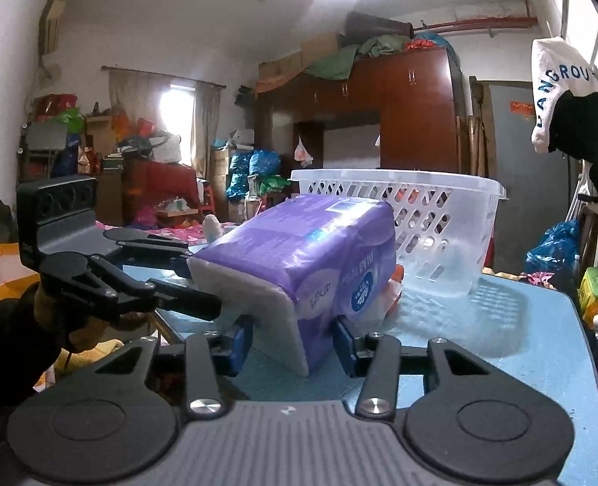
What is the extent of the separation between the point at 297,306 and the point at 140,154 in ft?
10.517

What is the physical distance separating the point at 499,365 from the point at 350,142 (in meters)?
3.384

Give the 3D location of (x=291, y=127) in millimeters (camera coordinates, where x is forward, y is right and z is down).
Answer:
(3311, -85, -1389)

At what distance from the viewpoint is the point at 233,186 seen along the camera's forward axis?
3471mm

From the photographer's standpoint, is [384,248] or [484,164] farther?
[484,164]

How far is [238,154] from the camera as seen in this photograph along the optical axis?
3.491 metres

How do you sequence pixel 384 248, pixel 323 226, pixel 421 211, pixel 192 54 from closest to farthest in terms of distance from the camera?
1. pixel 323 226
2. pixel 384 248
3. pixel 421 211
4. pixel 192 54

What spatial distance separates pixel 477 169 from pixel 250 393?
9.059ft

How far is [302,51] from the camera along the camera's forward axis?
3.039 meters

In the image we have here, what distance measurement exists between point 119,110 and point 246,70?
203.0cm

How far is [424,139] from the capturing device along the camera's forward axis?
7.394 feet

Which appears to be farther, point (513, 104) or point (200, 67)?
point (200, 67)

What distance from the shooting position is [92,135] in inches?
90.43

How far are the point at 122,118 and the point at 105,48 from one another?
1141 millimetres

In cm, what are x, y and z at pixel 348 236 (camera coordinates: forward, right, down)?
(17.0, 2.9, -0.4)

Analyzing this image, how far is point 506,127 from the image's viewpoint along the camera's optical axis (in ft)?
6.300

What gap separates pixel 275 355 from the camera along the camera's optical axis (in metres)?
0.168

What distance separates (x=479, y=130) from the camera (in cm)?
221.2

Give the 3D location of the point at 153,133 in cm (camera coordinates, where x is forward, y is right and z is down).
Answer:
(284.7, -164.7, -126.3)

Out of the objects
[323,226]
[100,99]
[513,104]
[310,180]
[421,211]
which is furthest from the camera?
[100,99]

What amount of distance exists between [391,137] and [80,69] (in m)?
3.621

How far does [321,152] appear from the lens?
11.692 feet

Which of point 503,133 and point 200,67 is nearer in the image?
point 503,133
